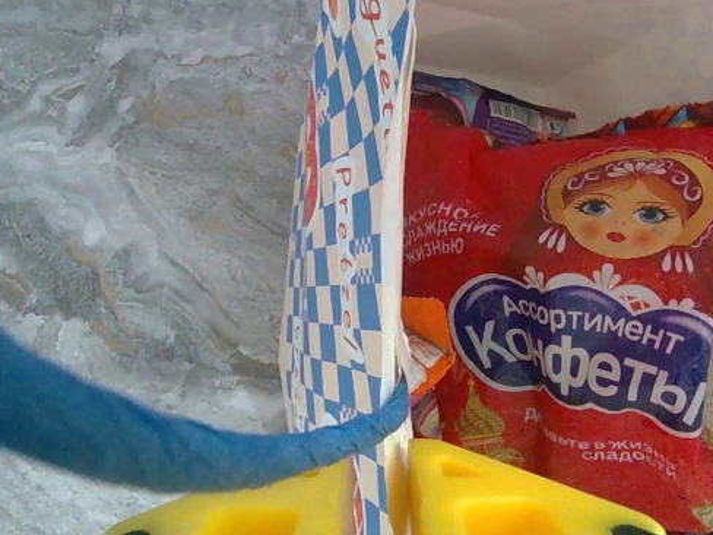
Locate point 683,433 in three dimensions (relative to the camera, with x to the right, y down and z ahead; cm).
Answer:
(12.3, 6.3, 21.3)

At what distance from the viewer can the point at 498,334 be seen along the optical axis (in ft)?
0.865

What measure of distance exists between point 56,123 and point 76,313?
4.17 inches

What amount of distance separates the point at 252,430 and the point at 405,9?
293 mm

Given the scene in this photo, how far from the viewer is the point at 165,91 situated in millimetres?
334

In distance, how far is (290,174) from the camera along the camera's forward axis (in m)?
0.351

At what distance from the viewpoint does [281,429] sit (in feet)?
1.123

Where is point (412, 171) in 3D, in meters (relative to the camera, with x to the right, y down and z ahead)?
(0.030, -0.050, 0.301)

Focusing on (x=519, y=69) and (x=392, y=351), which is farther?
(x=519, y=69)

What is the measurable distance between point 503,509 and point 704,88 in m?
0.278

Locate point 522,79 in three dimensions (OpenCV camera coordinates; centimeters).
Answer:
(10.6, -12.0, 36.1)

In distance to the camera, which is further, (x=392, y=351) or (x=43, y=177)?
(x=43, y=177)

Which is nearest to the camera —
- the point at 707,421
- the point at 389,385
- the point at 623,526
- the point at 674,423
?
the point at 623,526

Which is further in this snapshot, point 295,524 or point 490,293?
point 490,293

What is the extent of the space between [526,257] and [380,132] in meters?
0.163

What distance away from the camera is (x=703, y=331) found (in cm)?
20.6

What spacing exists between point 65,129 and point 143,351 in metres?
0.131

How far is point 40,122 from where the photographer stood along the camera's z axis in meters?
0.316

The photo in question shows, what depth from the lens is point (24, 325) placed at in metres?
0.311

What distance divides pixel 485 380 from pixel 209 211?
183 mm

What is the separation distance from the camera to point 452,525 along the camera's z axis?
0.210 ft

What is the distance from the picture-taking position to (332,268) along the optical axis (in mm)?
115

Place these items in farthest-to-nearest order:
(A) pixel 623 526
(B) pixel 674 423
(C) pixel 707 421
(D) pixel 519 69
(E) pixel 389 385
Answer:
(D) pixel 519 69, (C) pixel 707 421, (B) pixel 674 423, (E) pixel 389 385, (A) pixel 623 526
